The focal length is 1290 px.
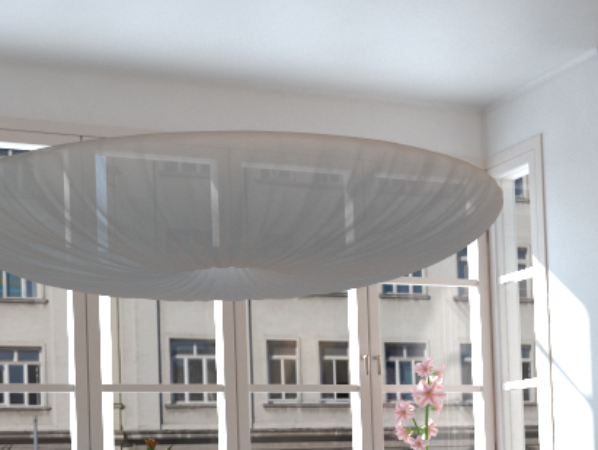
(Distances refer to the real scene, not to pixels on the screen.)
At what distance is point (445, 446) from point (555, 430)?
4913 centimetres

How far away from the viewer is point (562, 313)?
5941mm

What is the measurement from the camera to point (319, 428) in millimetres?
54747

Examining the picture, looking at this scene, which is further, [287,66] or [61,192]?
[287,66]

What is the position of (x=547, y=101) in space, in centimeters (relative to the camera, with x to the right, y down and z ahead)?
(117, -57, 619)

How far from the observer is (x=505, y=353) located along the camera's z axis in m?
19.0

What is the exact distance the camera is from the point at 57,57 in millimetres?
5775

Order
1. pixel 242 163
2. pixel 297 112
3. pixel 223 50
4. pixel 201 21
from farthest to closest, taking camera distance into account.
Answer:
1. pixel 297 112
2. pixel 223 50
3. pixel 201 21
4. pixel 242 163

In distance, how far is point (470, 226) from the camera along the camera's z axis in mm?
3265

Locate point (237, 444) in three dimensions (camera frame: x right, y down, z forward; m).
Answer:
(-0.28, 1.00, 5.82)

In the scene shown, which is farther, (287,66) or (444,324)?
(444,324)

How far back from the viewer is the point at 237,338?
5.91 metres

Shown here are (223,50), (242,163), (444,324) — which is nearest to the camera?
(242,163)

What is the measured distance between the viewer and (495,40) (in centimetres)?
572

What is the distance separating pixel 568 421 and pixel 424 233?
9.70 ft

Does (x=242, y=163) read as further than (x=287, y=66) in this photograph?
No

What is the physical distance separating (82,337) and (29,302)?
54659mm

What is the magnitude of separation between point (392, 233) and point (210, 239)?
439mm

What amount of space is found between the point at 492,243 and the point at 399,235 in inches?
138

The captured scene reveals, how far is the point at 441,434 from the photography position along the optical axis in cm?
5419

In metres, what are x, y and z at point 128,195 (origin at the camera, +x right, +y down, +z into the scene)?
(-0.37, -0.06, 2.83)

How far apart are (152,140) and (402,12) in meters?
2.79

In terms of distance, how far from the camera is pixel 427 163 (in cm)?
294
